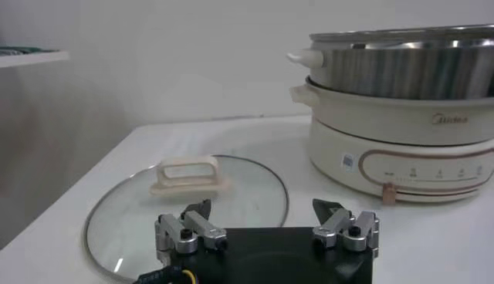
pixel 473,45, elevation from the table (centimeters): 20.6
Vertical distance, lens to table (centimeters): 22.9
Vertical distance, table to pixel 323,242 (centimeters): 13.2
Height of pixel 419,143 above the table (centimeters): 9.4
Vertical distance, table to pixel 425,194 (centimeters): 2.6
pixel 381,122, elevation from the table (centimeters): 11.7
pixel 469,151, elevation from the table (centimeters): 8.3
